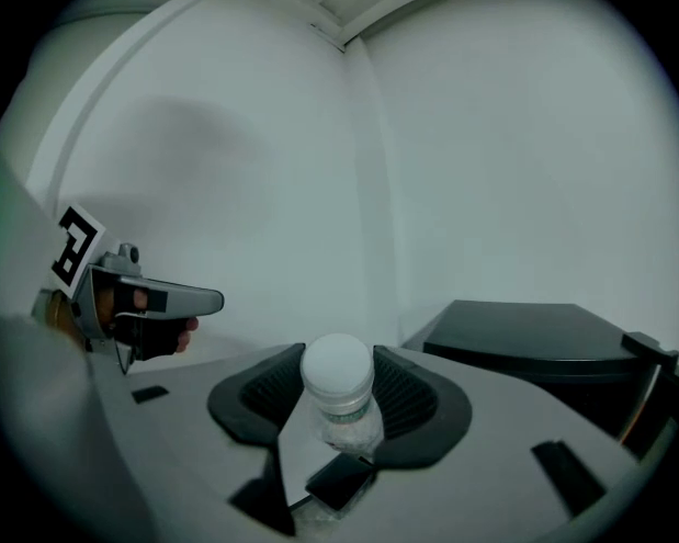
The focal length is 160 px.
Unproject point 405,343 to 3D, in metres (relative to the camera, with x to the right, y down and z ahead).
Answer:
(0.258, 0.285, 0.597)

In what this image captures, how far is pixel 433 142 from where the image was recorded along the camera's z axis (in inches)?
17.78

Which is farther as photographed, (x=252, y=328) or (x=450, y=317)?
(x=252, y=328)

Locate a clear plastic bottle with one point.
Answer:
[342,405]

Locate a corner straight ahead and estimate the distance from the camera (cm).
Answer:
(370, 190), 60.0 cm

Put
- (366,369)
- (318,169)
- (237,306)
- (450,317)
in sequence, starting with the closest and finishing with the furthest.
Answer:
(366,369), (450,317), (237,306), (318,169)

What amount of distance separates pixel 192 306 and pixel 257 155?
44.5 centimetres

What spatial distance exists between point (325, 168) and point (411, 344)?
0.735 m

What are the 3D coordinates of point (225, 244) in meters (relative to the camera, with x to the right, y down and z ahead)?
(-0.270, -0.064, 0.345)

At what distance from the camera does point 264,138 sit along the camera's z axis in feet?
1.263

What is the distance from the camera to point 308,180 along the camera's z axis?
500 mm

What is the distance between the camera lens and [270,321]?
16.64 inches

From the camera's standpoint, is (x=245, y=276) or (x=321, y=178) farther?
(x=321, y=178)

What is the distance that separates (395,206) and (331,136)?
389 millimetres

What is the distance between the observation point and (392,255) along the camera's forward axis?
0.555 meters

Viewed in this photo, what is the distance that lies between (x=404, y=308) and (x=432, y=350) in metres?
0.397

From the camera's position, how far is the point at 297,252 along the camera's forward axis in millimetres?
483

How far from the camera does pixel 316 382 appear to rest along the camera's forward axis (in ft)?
0.257

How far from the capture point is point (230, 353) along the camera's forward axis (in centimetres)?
34.2
